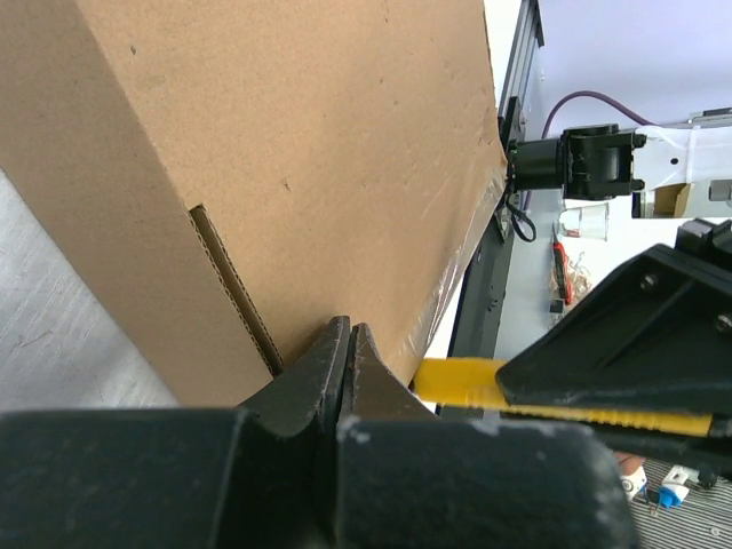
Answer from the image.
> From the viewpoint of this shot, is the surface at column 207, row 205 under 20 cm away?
yes
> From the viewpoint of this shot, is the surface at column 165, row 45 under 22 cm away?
yes
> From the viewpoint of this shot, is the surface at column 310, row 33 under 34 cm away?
yes
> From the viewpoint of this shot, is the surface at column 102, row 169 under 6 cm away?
no
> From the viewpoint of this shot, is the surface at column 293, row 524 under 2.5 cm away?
no
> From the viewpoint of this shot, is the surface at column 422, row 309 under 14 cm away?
no
